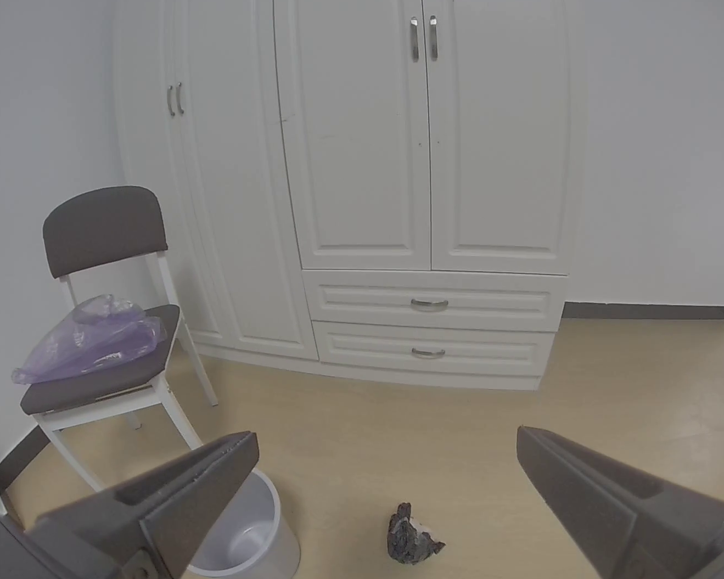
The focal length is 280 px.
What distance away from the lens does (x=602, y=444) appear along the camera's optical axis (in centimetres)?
61.2

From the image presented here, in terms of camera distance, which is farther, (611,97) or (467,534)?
(611,97)

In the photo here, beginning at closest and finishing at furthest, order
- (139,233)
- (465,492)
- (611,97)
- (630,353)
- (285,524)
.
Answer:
1. (285,524)
2. (465,492)
3. (139,233)
4. (611,97)
5. (630,353)

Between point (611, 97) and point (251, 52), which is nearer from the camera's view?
point (251, 52)

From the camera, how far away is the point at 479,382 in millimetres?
909

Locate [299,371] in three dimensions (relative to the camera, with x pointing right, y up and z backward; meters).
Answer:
(-0.254, -0.328, -1.118)

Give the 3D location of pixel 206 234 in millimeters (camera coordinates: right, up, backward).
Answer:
(-554, 197, -943)

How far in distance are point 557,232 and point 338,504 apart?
2.951ft

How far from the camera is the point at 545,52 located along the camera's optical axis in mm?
468

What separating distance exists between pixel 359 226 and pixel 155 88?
907mm

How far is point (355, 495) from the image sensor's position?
634 millimetres

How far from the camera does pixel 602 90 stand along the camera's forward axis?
0.793m

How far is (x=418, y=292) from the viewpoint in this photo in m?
0.817

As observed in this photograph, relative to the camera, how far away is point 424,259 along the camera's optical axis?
77.7cm

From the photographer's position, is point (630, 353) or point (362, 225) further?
point (630, 353)

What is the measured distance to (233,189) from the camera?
2.757 feet

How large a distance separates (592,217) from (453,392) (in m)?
1.005

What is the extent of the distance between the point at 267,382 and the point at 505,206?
1027 millimetres

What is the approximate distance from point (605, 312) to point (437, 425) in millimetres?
1134

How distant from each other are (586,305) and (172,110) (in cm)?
196.8

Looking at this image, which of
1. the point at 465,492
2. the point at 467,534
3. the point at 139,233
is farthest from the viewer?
the point at 139,233

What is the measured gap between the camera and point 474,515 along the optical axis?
536 millimetres

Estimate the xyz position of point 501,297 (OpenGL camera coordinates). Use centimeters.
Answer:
(39.7, -2.1, -75.2)
